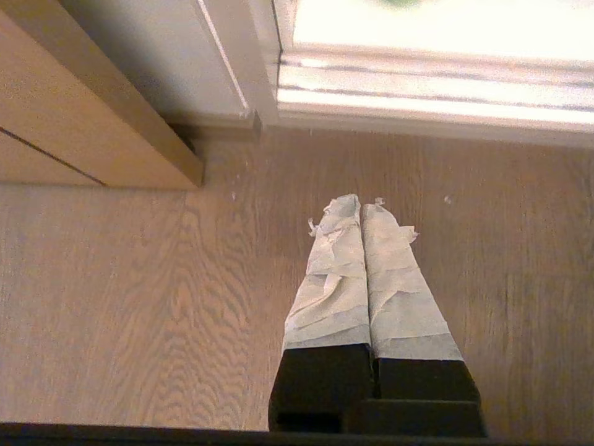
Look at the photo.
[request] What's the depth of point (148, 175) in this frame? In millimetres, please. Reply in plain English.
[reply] Judging by eye, point (148, 175) is 586 mm from the camera.
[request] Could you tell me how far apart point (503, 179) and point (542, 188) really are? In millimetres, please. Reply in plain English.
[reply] The 3D distance between point (503, 179) and point (542, 188) comes to 64 mm.
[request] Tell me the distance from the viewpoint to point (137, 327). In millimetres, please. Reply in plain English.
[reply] From the lens, point (137, 327) is about 634 mm away.
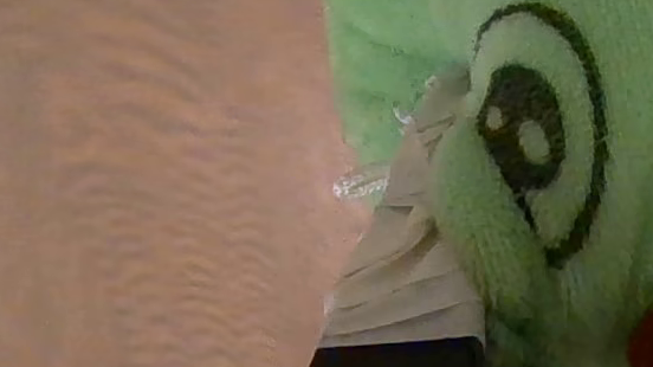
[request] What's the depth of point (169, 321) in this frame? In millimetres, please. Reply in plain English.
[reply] Judging by eye, point (169, 321) is 649 mm from the camera.
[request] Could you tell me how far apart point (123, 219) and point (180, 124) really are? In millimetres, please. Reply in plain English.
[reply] The 3D distance between point (123, 219) and point (180, 124) comes to 90 mm.
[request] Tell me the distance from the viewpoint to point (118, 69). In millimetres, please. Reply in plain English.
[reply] From the lens, point (118, 69) is about 541 mm away.
